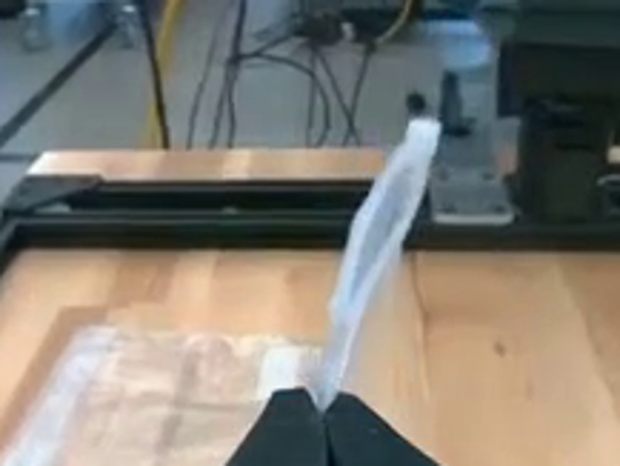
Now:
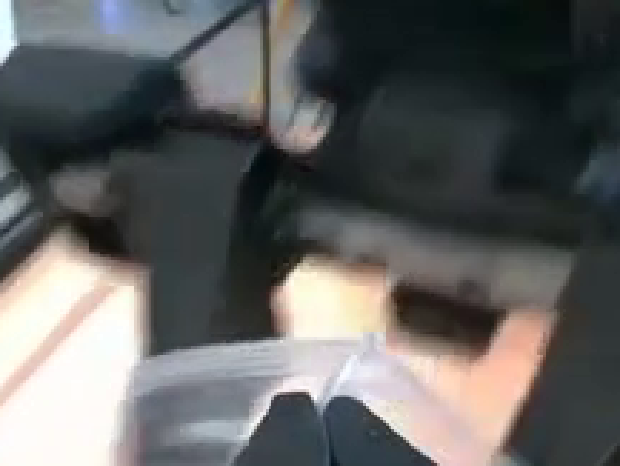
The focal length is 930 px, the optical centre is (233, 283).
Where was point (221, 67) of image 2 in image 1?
[93, 97]
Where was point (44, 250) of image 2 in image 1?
out of view
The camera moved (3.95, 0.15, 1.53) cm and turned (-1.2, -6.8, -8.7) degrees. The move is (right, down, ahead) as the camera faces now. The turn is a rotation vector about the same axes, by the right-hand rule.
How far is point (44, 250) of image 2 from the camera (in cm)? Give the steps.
In image 1: out of view, so can't triangulate
Depth by eye ≈ 58.1 cm
